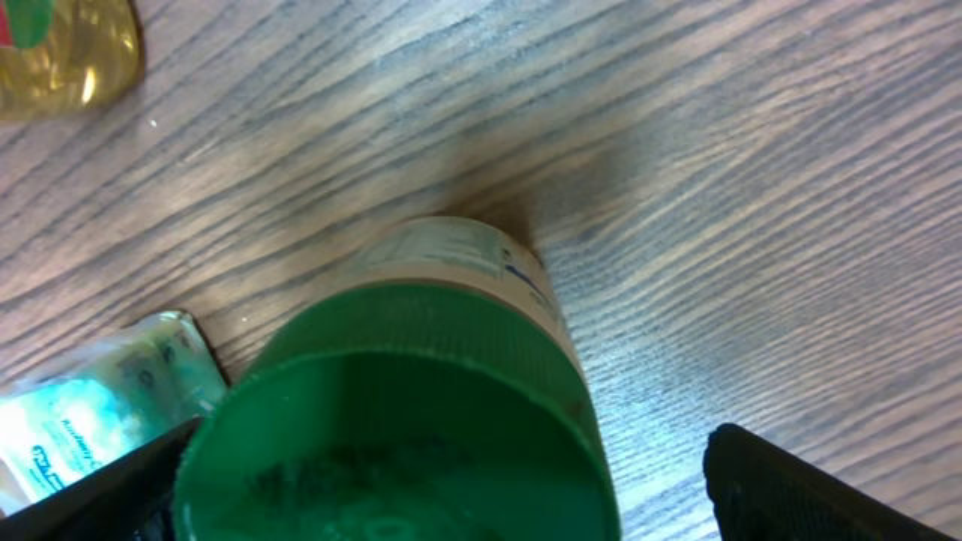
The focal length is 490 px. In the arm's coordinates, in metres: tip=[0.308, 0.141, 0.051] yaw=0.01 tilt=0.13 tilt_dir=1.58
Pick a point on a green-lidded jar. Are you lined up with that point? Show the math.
Green-lidded jar: pixel (402, 427)
Where the gripper would land: (477, 325)
Error right in the image ≈ -0.009 m
Error up in the image ≈ 0.023 m (as if seen from straight overhead; perspective puts the point's pixel below the landing spot)
Image right, in the arm's axes = (cos(yaw), sin(yaw)) = (cos(0.01), sin(0.01)) = (1.000, 0.010)
Image up, in the arm's axes = (-sin(yaw), cos(yaw)) = (-0.010, 1.000)
Move = error right · image right + error up · image up = -0.009 · (1.000, 0.010) + 0.023 · (-0.010, 1.000) = (-0.009, 0.023) m
Goal = tip + move = (0.308, 0.141) + (-0.009, 0.023) = (0.299, 0.164) m
Distance to move = √((-0.009)² + 0.023²) = 0.025 m
Lined up (within 0.02 m)? 0.025 ≥ 0.02, so no
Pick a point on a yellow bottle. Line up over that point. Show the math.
Yellow bottle: pixel (68, 38)
Where the gripper would land: (477, 325)
Error right in the image ≈ -0.092 m
Error up in the image ≈ 0.079 m
Image right, in the arm's axes = (cos(yaw), sin(yaw)) = (cos(0.01), sin(0.01)) = (1.000, 0.010)
Image up, in the arm's axes = (-sin(yaw), cos(yaw)) = (-0.010, 1.000)
Move = error right · image right + error up · image up = -0.092 · (1.000, 0.010) + 0.079 · (-0.010, 1.000) = (-0.093, 0.078) m
Goal = tip + move = (0.308, 0.141) + (-0.093, 0.078) = (0.215, 0.219) m
Distance to move = √((-0.093)² + 0.078²) = 0.121 m
Lined up to begin with (within 0.02 m)? 0.121 ≥ 0.02, so no
